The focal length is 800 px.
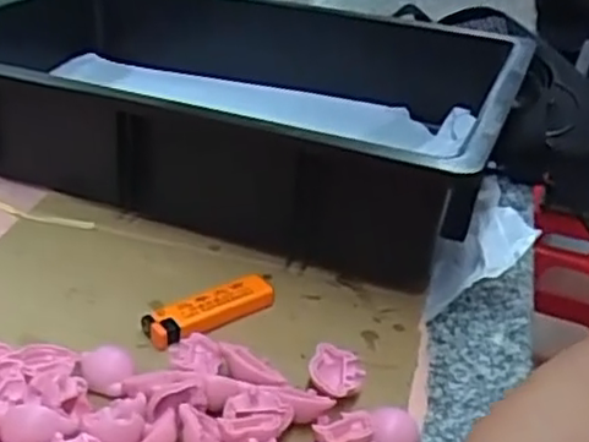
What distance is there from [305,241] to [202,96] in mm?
355

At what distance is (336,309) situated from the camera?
1.642 ft

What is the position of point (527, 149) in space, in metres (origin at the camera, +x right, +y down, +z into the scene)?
(0.200, -0.061, 0.710)

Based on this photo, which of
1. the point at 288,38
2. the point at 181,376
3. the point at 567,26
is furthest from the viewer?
the point at 567,26

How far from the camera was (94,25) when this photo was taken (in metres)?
0.81

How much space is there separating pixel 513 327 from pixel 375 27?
1.118 ft

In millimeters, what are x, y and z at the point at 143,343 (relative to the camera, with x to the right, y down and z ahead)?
(-86, 70, 455)

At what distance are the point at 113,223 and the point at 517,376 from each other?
28.2cm

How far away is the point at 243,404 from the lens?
1.284 feet

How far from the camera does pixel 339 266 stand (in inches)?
20.68

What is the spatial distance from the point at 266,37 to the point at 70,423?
0.50 m

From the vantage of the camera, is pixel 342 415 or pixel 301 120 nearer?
pixel 342 415

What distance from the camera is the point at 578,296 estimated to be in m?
1.72

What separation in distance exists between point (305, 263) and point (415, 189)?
103mm

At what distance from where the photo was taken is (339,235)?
50.2 cm

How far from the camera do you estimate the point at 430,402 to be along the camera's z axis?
17.49 inches

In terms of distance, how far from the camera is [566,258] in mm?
1337

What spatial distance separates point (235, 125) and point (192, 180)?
0.142ft

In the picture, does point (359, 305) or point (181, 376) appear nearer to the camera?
point (181, 376)

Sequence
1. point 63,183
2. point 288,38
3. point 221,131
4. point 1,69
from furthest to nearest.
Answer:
point 288,38, point 63,183, point 1,69, point 221,131

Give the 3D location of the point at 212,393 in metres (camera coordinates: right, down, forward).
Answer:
(-0.040, 0.084, 0.386)

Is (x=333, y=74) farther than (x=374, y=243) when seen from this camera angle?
Yes

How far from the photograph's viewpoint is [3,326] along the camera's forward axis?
44.2cm
